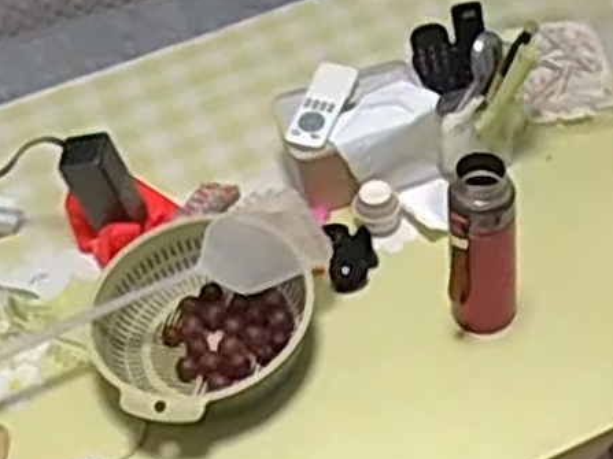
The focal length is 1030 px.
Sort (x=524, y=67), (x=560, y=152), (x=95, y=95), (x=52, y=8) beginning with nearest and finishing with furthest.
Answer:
(x=524, y=67)
(x=560, y=152)
(x=95, y=95)
(x=52, y=8)

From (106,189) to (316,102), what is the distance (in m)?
0.248

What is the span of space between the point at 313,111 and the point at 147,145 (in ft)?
0.915

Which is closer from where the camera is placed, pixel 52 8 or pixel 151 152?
pixel 151 152

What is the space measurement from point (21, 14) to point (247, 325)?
0.929 m

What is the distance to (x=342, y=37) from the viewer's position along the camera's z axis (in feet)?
4.609

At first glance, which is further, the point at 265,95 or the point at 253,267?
the point at 265,95

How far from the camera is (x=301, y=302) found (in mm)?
1082

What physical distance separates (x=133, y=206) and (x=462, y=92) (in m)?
0.394

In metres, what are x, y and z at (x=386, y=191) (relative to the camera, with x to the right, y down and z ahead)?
(0.089, -0.043, 1.145)

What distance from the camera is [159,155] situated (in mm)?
1322

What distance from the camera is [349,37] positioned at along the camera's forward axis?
1.406 m

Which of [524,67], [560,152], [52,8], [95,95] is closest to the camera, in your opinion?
[524,67]

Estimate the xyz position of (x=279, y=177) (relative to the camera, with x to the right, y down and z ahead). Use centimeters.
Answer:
(-3.2, -6.2, 122.4)

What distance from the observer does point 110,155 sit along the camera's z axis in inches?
45.32

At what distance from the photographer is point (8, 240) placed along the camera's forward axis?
1.258m

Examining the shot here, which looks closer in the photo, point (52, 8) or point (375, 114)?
point (375, 114)

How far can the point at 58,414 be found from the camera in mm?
1035

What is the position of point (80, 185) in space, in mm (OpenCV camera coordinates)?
(-243, -48, 1140)

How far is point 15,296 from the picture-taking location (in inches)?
46.83

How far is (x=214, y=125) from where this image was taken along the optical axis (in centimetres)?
133.9

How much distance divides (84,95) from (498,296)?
642 mm
